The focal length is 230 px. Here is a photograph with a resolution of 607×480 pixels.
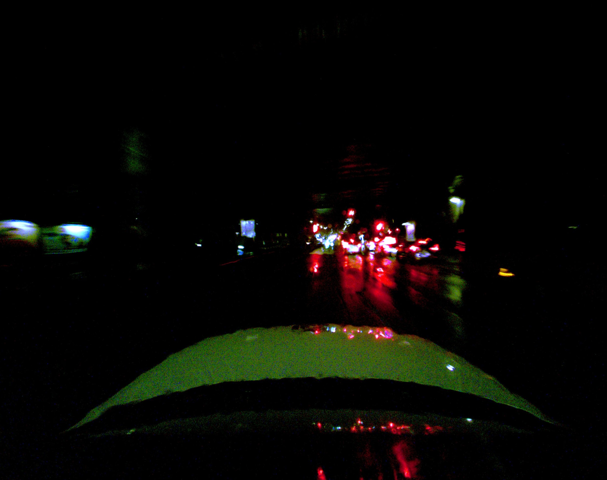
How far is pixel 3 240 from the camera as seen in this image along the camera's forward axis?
1656 cm

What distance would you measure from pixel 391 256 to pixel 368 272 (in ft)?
35.1

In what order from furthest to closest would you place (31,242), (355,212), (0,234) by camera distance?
(355,212) > (31,242) > (0,234)

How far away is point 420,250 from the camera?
47.3 feet

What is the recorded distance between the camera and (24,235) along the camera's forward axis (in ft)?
58.1

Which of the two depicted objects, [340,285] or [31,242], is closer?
[340,285]

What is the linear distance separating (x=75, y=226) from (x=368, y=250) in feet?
98.0

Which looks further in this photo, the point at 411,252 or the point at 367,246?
the point at 367,246

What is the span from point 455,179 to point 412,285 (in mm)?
10376

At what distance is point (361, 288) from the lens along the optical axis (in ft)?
23.5

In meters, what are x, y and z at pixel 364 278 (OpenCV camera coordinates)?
(2.35, 1.61, 9.37)

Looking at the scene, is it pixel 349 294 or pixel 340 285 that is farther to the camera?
pixel 340 285

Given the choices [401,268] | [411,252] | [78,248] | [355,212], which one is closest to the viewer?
[401,268]

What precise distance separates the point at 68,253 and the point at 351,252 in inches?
1035

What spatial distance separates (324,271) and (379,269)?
9.31 feet

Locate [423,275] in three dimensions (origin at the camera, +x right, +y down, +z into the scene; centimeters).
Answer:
(496, 155, 977)

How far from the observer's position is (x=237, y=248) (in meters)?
22.9

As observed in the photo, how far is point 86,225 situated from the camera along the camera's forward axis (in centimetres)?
2216

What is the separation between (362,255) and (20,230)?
28.3 meters

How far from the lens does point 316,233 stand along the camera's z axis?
41945 millimetres

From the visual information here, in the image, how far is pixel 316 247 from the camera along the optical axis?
37.3 metres

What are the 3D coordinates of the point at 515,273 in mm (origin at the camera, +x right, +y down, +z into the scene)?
(4959, 829, 5433)

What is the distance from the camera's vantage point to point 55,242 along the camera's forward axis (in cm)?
1970
